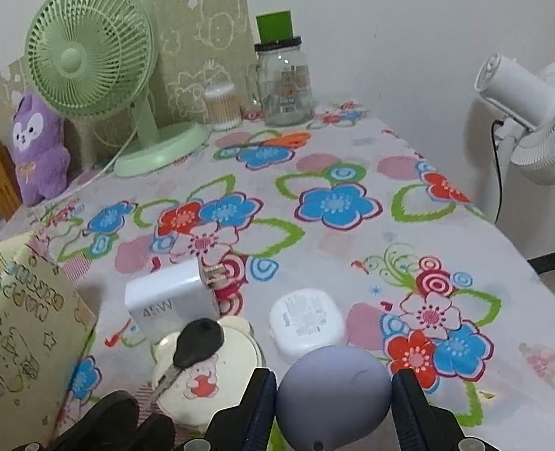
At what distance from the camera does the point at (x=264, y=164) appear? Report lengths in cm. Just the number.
44.5
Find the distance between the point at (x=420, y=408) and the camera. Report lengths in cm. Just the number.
8.2
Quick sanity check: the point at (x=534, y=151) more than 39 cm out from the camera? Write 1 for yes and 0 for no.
1
